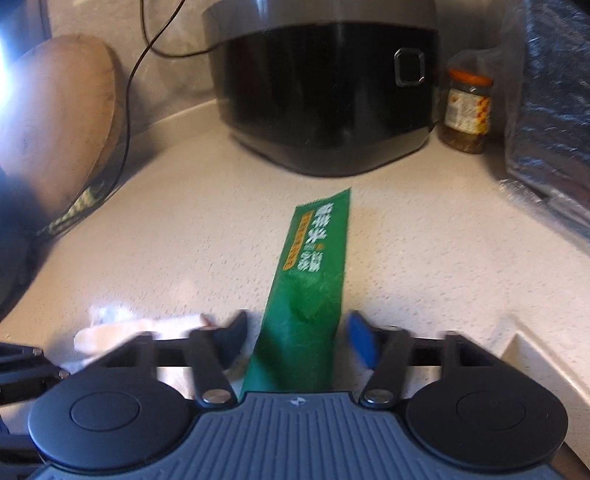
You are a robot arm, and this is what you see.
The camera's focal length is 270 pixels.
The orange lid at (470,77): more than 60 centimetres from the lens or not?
No.
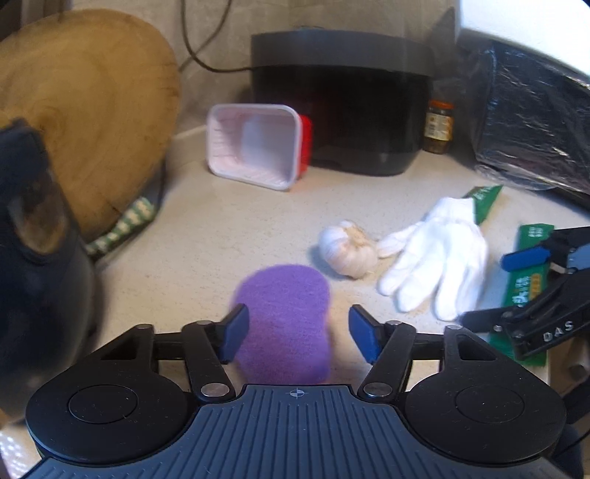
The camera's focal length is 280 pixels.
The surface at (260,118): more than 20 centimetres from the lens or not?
Yes.
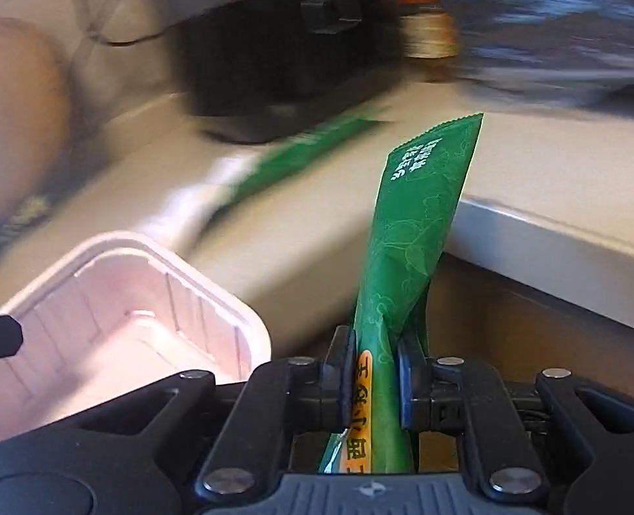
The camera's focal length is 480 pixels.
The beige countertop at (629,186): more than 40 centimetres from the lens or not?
No.
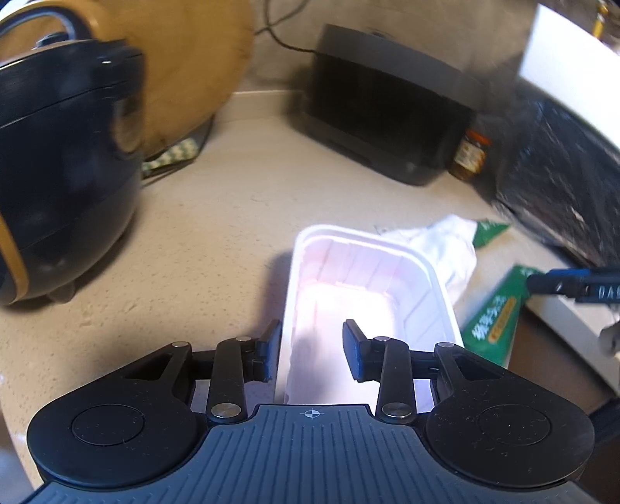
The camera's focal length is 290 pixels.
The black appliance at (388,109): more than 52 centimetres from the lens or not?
No.
